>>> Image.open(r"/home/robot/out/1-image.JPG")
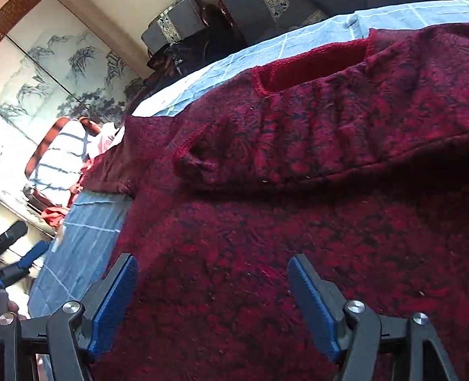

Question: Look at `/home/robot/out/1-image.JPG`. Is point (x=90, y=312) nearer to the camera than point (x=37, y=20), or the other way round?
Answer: point (x=90, y=312)

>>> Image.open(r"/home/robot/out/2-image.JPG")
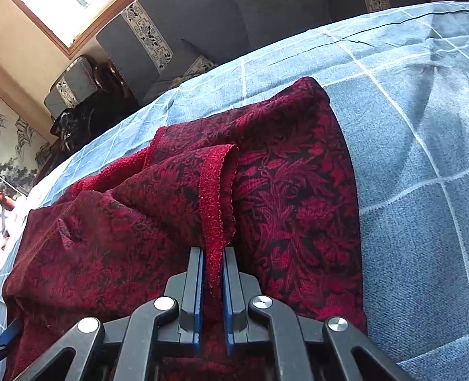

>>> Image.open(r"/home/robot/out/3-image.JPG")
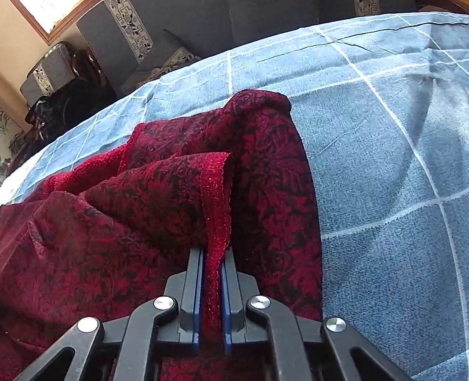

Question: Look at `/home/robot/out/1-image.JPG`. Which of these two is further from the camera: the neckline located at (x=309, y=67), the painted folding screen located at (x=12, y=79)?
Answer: painted folding screen

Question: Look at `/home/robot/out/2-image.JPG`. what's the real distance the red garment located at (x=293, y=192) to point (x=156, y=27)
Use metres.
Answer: 1.192

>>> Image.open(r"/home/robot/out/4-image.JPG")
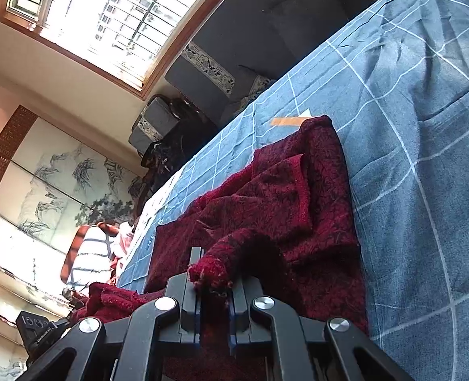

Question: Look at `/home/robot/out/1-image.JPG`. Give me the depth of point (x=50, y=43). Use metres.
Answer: 1.273

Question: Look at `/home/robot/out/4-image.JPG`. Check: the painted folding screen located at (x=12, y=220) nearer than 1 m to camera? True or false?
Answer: False.

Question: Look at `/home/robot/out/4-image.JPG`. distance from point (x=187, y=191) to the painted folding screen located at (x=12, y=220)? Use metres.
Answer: 2.040

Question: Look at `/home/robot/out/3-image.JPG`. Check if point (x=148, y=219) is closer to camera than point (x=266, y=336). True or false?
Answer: False.

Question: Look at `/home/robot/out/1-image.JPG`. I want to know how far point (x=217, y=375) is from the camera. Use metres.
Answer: 0.146

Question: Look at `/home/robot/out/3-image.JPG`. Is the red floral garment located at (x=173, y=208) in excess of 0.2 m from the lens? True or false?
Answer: False.

